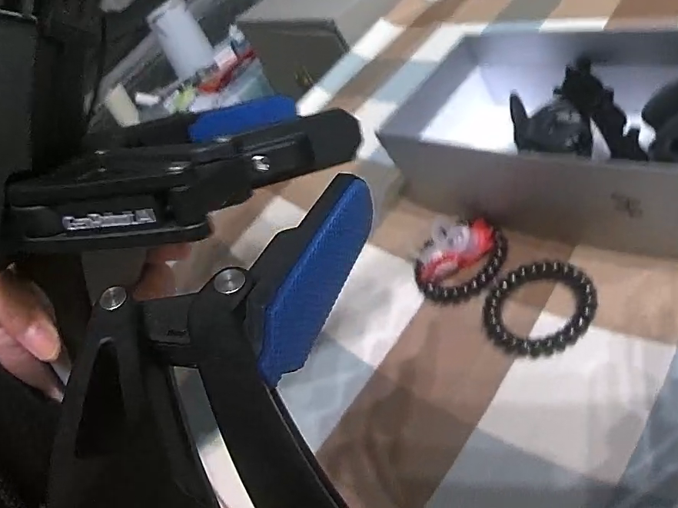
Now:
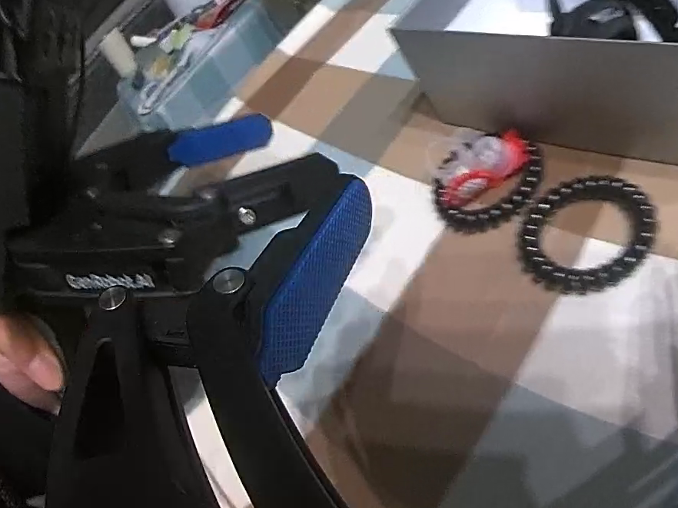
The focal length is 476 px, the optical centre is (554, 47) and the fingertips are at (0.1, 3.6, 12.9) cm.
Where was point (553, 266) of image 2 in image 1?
[511, 334]
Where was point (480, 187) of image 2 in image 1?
[452, 268]
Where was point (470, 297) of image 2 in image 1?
[443, 357]
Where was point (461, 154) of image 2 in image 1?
[437, 241]
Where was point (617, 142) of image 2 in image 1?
[568, 232]
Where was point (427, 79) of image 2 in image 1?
[409, 175]
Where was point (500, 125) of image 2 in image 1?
[472, 213]
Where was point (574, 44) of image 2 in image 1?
[530, 161]
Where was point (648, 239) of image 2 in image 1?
[589, 314]
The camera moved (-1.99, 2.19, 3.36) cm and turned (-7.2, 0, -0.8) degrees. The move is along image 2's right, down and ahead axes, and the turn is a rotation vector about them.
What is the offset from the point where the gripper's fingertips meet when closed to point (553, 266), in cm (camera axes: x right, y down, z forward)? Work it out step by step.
In image 1: (511, 334)
Lens distortion: too large to triangulate
Depth ≈ 15.7 cm
Right of the camera ≈ 0.0 cm
Down from the camera ≈ 7.8 cm
Offset = (right, down, depth) - fingertips = (0.0, 7.8, 15.7) - (0.1, 3.6, 12.9) = (-0.1, 4.2, 2.8) cm
Would the fingertips close on that exact spot? no
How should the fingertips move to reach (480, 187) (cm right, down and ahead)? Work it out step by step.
In image 1: (452, 268)
Lens distortion: too large to triangulate
Depth ≈ 19.5 cm
Right of the camera ≈ -3.2 cm
Down from the camera ≈ 6.0 cm
Offset = (right, down, depth) - fingertips = (-3.2, 6.0, 19.5) - (0.1, 3.6, 12.9) = (-3.3, 2.4, 6.6) cm
Would the fingertips close on that exact spot? no
